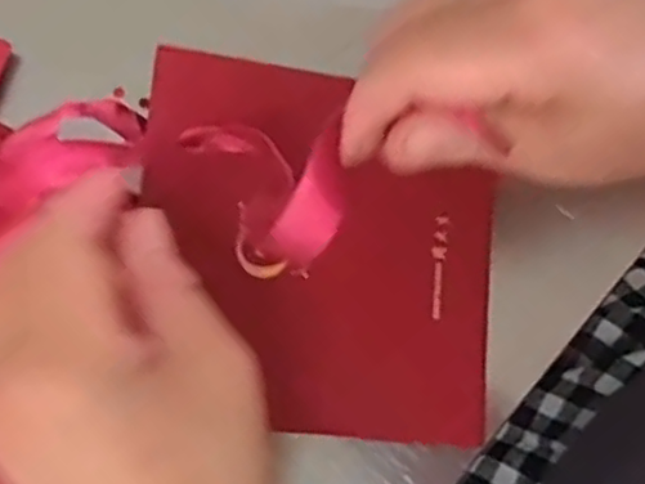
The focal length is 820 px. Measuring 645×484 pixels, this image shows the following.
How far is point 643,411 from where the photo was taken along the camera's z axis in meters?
0.413

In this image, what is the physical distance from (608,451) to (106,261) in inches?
11.52

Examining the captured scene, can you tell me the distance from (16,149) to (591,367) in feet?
1.047

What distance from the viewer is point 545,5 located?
0.219 m

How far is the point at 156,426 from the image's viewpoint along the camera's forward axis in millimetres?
206

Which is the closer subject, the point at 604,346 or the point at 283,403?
the point at 283,403

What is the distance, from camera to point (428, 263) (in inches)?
12.90

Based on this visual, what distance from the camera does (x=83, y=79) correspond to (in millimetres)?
511

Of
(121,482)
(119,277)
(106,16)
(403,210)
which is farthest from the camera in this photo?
(106,16)

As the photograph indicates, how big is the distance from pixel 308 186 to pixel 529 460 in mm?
249

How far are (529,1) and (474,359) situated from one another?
152 millimetres

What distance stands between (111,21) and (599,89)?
1.187ft

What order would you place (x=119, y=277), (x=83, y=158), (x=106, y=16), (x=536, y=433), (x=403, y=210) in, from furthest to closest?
(x=106, y=16) > (x=536, y=433) > (x=403, y=210) > (x=83, y=158) > (x=119, y=277)

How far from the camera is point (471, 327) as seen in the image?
0.326 meters

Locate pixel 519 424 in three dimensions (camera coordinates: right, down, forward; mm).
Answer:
(111, 103, 462)

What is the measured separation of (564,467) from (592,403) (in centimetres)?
3.9

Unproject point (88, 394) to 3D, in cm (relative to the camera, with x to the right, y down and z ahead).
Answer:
(-5.8, 3.8, 20.2)

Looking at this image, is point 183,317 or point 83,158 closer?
point 183,317

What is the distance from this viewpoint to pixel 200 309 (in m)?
0.235

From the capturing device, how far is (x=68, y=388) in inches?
7.91

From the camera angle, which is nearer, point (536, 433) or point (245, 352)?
point (245, 352)

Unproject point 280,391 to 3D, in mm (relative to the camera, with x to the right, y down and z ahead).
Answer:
(-16, 56, 306)

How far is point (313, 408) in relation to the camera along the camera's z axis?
0.307 metres
